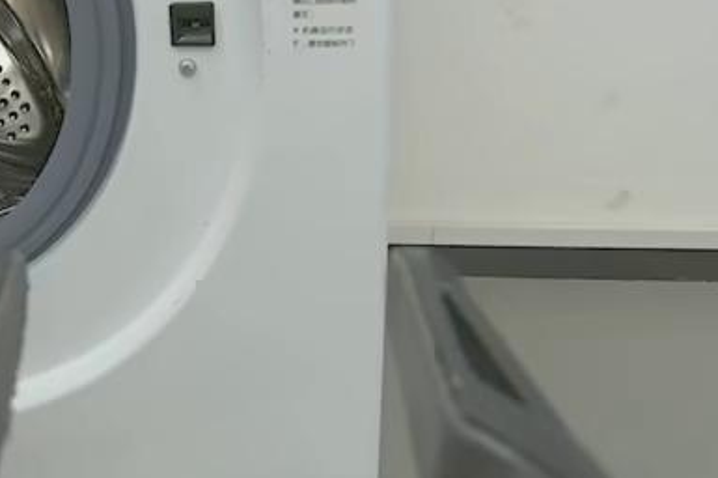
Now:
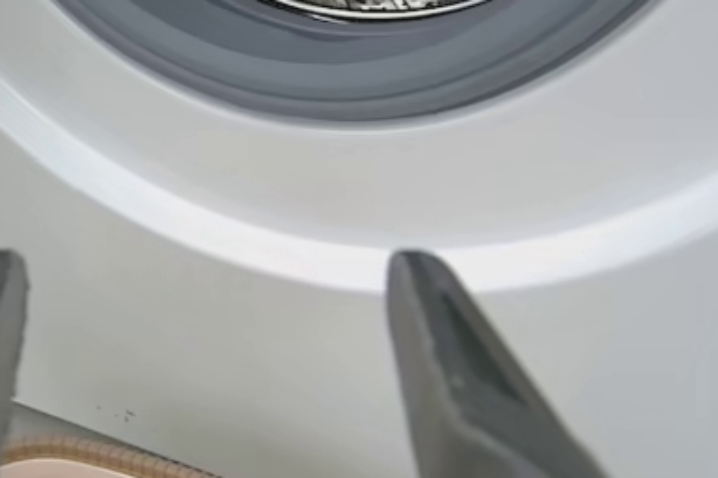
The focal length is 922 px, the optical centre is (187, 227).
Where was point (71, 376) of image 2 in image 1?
out of view
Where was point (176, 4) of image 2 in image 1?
out of view
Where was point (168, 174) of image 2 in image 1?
out of view
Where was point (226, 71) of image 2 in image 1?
out of view
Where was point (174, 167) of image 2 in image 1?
out of view
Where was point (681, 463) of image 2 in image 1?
out of view
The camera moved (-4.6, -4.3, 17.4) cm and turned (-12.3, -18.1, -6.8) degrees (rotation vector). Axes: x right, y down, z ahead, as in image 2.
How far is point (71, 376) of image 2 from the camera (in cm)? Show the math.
Same point in image 1: out of view, so can't triangulate
Depth by eye: about 61.9 cm
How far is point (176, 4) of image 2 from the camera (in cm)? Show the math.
Same point in image 1: out of view, so can't triangulate
Depth by eye: about 44.0 cm
